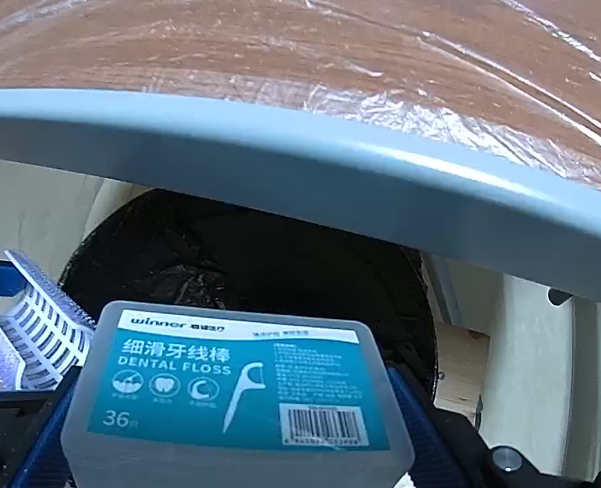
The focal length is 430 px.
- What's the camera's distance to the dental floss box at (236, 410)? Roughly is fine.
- It's 9 centimeters away.
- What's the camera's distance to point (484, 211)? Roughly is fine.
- It's 10 centimeters away.
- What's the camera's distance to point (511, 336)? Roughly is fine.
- It's 86 centimeters away.
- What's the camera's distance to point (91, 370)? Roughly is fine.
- It's 9 centimeters away.
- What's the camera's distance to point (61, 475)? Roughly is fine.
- It's 7 centimeters away.
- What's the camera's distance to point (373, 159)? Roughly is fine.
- It's 10 centimeters away.
